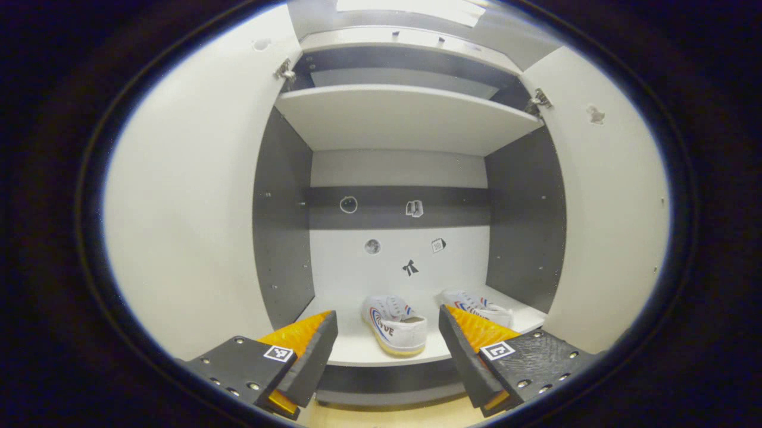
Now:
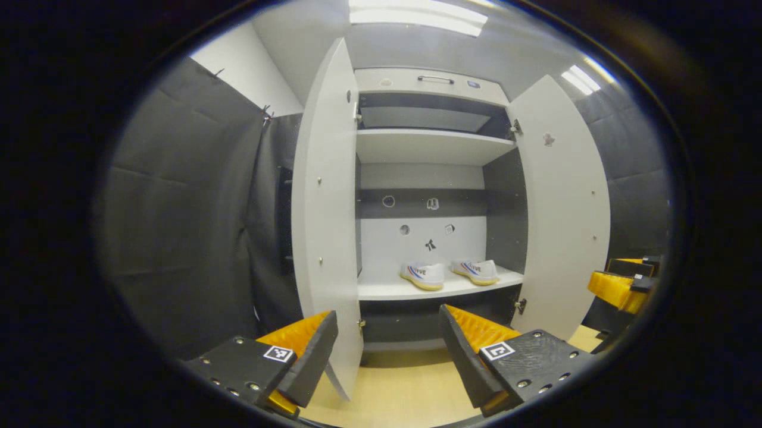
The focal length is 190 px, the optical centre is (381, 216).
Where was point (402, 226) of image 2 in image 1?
[368, 241]
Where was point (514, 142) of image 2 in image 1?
[539, 118]
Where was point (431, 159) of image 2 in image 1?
[413, 143]
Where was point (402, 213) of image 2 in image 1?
[369, 221]
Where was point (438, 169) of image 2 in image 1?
[423, 158]
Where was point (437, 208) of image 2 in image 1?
[420, 215]
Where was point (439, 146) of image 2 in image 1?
[425, 118]
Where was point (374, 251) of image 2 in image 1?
[329, 276]
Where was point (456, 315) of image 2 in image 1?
on the gripper
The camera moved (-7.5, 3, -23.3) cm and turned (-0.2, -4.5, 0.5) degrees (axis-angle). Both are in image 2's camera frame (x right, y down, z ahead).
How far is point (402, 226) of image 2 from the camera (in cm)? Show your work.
Same point in image 1: (368, 241)
Lens distortion: small
With the camera's turn undone = (368, 241) rotated by (0.2, 4.5, -0.5) degrees = (383, 240)
Disparity in x = 383 - 402 = -19 px
Pixels from centre = 383 - 381 = 2 px
Depth = (focal length · move right - pixels from centre · move ahead) / disparity = (190 · (-7.5) - 2 · (-23.3)) / (-19) = (-1425 - (-46.6)) / (-19) = -1378.4 / (-19) = 72.5 cm
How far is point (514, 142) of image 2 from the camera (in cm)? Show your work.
Same point in image 1: (539, 118)
Lens distortion: too large to triangulate
Depth by eye ≈ 45.6 cm
